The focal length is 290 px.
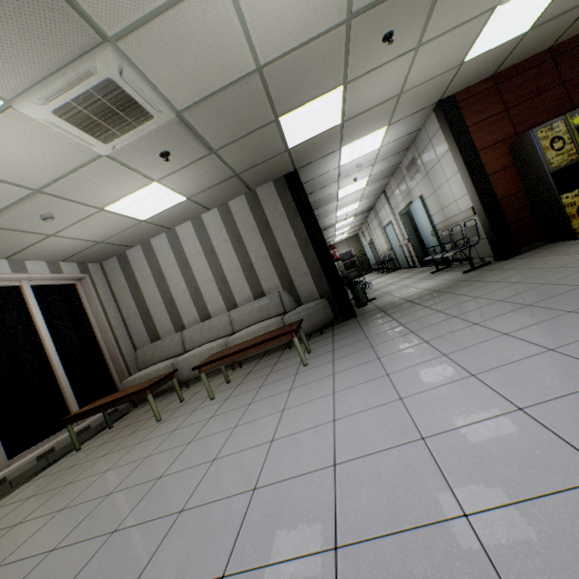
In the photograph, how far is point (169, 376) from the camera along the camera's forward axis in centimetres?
463

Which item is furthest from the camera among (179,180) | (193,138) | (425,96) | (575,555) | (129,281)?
(129,281)

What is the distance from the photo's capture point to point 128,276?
6.70 metres

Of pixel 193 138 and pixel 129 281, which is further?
pixel 129 281

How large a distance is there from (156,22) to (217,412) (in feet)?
12.2

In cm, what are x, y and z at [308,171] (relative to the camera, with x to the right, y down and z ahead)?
(41, -259, 635)

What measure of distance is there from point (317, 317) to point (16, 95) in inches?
185

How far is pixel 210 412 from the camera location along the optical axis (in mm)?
3547

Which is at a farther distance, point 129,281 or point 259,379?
point 129,281

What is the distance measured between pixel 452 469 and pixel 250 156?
4.78m

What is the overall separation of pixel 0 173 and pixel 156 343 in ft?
14.0

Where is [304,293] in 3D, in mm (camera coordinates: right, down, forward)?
(316, 86, 6121)

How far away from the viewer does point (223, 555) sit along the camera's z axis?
131cm

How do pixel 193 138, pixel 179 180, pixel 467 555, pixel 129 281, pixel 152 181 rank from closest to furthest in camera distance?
pixel 467 555
pixel 193 138
pixel 152 181
pixel 179 180
pixel 129 281

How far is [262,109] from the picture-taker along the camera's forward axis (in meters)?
3.71

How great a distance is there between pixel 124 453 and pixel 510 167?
25.0ft

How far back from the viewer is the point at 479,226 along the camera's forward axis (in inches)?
234

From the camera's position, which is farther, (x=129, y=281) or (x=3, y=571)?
(x=129, y=281)

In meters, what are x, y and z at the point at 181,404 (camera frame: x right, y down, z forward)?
(-1.70, 1.81, 4.54)

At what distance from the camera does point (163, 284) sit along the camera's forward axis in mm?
6582

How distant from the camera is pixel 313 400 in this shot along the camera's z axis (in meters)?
2.63

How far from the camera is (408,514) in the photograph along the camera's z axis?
114cm

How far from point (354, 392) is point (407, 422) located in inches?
28.8
